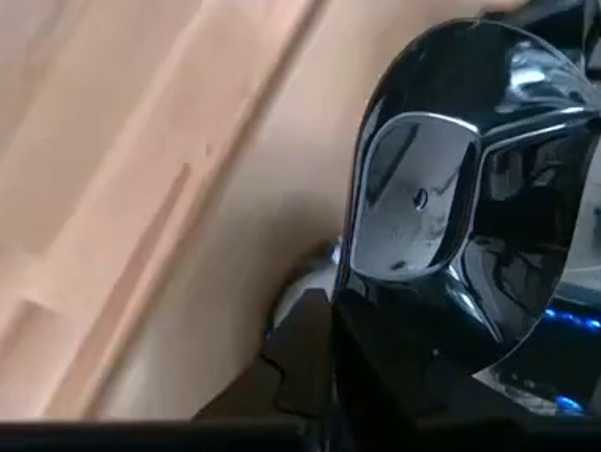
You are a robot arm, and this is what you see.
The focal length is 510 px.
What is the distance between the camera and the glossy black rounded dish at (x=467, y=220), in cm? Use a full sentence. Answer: Relative to the camera, the glossy black rounded dish at (x=467, y=220) sits at a depth of 13.4 cm.
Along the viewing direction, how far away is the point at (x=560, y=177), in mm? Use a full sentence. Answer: From where the picture was taken, the point at (x=560, y=177) is about 135 mm away.
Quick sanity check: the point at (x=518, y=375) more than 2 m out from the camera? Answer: Yes
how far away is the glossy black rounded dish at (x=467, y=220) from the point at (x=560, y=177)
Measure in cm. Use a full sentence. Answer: The real-world distance between the point at (x=560, y=177) and the glossy black rounded dish at (x=467, y=220) is approximately 2.7 cm.
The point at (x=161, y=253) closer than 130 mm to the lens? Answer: No
